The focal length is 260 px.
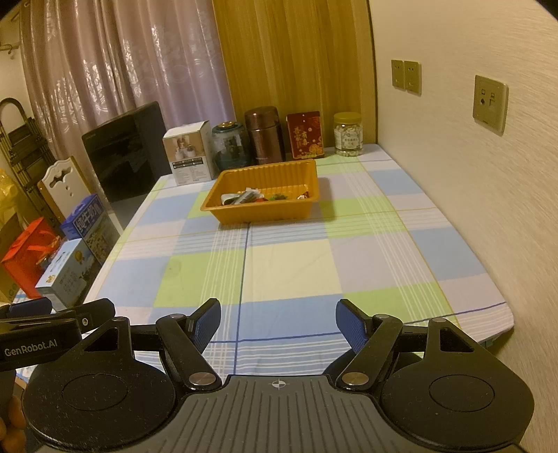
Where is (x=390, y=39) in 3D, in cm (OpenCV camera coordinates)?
(32.2, -59.1, 54.0)

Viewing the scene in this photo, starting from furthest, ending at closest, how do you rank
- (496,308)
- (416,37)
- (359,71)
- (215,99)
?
(215,99), (359,71), (416,37), (496,308)

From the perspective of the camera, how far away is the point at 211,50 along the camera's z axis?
125.0cm

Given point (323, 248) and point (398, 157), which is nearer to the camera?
point (323, 248)

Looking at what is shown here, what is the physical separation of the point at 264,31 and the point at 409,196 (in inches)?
26.58

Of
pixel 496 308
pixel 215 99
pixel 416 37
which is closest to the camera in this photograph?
pixel 496 308

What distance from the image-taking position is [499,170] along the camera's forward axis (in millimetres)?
314

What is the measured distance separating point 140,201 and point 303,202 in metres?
0.90

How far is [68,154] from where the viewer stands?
1540 mm

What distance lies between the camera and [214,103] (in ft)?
4.95

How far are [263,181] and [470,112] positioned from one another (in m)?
0.56

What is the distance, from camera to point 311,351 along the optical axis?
348 millimetres

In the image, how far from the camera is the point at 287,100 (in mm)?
796

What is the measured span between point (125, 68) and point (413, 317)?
200.6 centimetres

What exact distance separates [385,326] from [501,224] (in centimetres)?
43.3

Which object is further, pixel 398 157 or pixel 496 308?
pixel 398 157

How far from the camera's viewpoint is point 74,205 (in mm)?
1229

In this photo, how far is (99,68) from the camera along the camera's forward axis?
1185mm

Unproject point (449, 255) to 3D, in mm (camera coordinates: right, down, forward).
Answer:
(333, 28, 436)

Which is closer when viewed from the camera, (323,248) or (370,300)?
(370,300)

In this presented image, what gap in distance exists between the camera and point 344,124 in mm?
769

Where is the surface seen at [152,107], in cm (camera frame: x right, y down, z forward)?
(-59.8, -62.2, 99.1)

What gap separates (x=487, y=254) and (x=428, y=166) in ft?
0.94
